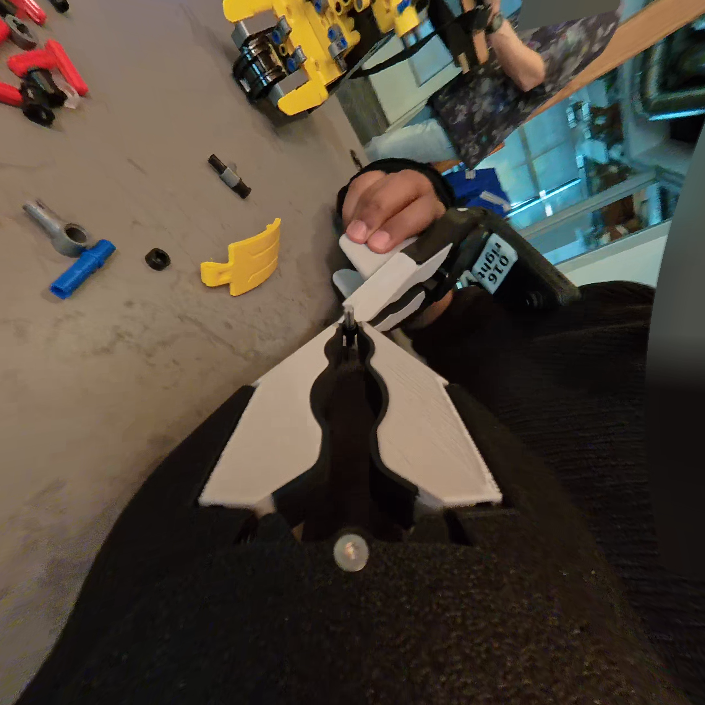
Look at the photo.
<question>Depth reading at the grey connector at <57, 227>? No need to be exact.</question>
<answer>around 0.09 metres</answer>
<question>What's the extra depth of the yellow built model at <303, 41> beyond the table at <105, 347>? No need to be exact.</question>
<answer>around 0.13 metres</answer>
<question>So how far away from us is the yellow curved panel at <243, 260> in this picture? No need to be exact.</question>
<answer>around 0.14 metres</answer>
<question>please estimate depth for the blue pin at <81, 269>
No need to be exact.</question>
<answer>around 0.09 metres</answer>
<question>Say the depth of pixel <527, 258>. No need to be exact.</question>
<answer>around 0.23 metres</answer>
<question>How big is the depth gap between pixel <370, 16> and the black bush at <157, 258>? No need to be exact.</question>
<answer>around 0.10 metres</answer>
